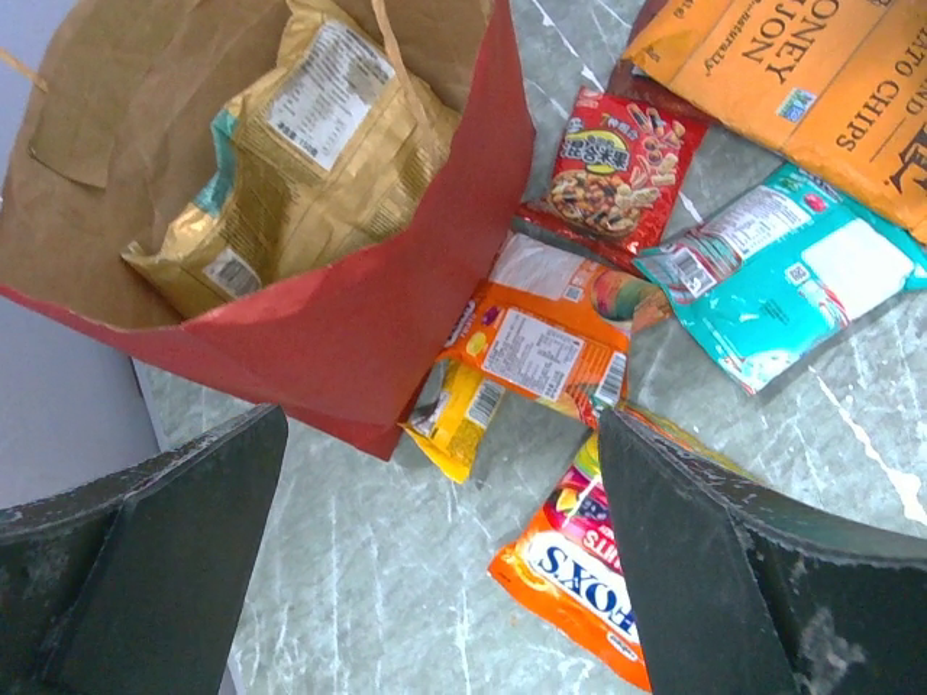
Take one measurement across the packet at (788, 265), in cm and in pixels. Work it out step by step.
Real size ≈ 16.4 cm
Edges: (688, 329), (874, 212)
Size in the image = √((874 - 688)² + (329 - 212)²) = 220 px
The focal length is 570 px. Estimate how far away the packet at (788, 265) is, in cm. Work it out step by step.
Distance from the camera = focal length · real size / size in the image = 570 · 16.4 / 220 = 42.5 cm
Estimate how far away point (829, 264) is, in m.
0.389
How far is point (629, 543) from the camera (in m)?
0.125
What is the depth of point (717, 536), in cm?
8.5
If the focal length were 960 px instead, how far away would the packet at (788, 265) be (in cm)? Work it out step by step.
Distance from the camera = focal length · real size / size in the image = 960 · 16.4 / 220 = 71.6 cm
